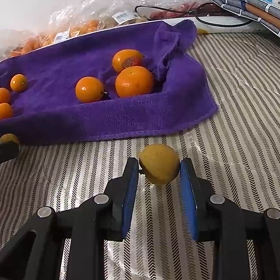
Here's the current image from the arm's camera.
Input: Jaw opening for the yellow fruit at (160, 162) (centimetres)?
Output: I'd put it at 2.5 cm.
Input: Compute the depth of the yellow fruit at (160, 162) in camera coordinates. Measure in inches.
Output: Roughly 4.6 in.
